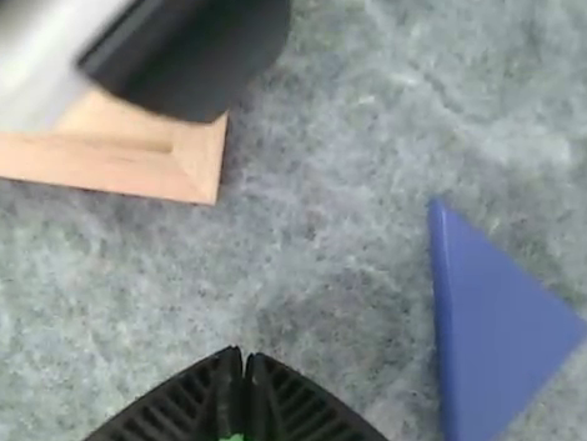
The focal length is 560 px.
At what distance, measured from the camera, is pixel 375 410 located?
0.464ft

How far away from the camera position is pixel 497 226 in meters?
0.14

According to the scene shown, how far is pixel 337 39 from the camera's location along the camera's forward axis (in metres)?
0.13

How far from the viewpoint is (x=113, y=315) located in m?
0.13

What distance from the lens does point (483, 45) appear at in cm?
13.3

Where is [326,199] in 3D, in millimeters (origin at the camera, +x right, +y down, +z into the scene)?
(8, -5, 133)

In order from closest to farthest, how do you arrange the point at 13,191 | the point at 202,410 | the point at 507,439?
the point at 202,410 < the point at 13,191 < the point at 507,439

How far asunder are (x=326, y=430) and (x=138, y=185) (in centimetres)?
6.5

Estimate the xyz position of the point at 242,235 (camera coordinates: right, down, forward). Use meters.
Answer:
(-0.012, 0.004, 0.132)

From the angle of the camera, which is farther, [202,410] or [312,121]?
[312,121]

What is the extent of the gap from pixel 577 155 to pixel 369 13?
0.198 ft

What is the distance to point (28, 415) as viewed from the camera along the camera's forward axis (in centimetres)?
13.2

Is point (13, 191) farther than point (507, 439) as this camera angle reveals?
No

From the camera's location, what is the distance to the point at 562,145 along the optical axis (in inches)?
5.43

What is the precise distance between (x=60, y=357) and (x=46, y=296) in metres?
0.01

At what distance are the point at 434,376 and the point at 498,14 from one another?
0.286ft

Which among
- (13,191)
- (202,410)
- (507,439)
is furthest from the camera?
(507,439)

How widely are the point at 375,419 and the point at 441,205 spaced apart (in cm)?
5.7

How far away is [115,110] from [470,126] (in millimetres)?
81

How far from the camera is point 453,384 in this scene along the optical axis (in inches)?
5.22

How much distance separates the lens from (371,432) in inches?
3.69

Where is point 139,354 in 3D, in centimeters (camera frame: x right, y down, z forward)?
(-3.7, 3.2, 13.3)

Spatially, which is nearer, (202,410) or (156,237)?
(202,410)
